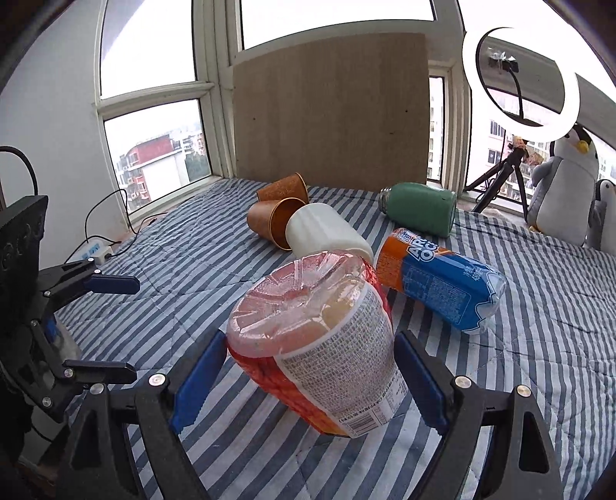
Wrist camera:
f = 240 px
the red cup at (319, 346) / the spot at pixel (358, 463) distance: 11 cm
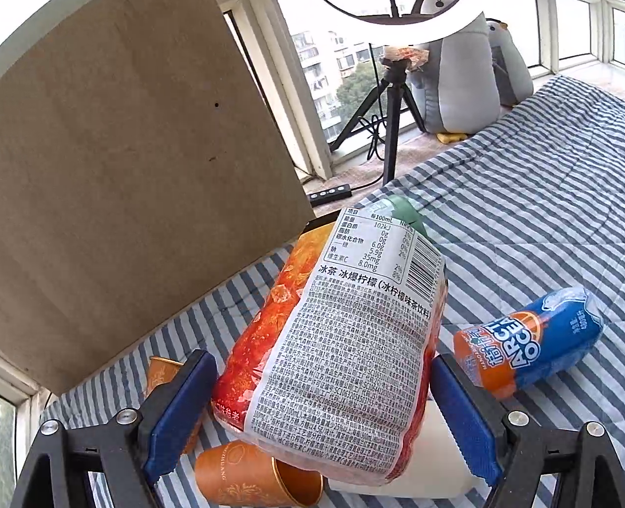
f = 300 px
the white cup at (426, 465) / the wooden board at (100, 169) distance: 40 cm
